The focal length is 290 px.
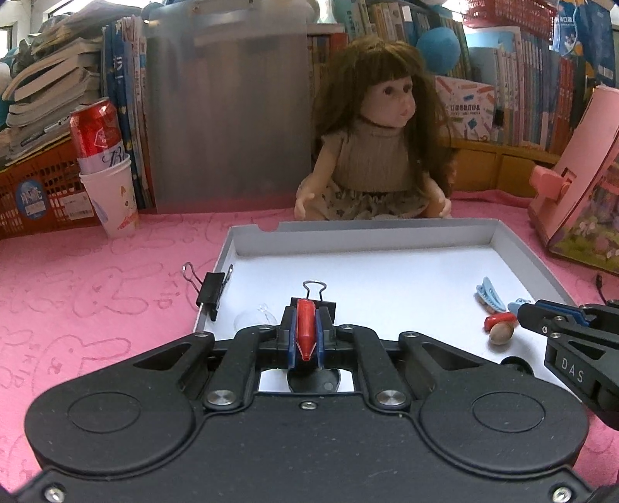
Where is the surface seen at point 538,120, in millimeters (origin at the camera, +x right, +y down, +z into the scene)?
(456, -243, 396)

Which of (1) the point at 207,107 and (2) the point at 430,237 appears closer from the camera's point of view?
(2) the point at 430,237

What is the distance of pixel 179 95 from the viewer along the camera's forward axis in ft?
1.083

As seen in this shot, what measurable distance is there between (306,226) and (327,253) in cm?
3.5

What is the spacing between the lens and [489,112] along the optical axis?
14.33 inches

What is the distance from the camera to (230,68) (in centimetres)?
32.5

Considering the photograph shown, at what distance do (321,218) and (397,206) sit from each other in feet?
0.324

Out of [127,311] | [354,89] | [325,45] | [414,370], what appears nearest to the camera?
[414,370]

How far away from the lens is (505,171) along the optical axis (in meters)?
0.402

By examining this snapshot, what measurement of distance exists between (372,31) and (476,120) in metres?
0.214

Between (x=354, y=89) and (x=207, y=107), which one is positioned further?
(x=207, y=107)

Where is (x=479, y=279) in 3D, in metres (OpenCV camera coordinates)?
(0.172, 0.036, 0.252)

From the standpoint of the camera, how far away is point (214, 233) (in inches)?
13.05

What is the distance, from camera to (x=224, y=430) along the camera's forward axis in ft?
0.158

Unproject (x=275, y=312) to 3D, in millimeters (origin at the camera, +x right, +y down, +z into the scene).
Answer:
(-26, 55, 225)

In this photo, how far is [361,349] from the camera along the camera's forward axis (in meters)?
0.086

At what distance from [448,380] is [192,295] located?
9.05 inches

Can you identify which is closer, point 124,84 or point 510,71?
point 124,84

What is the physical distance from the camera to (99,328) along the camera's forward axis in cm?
20.1

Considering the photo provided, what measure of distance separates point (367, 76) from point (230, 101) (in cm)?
19.1

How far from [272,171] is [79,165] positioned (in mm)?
266

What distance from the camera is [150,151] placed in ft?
1.153

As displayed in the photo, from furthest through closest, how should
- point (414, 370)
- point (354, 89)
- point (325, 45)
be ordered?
point (325, 45) → point (354, 89) → point (414, 370)
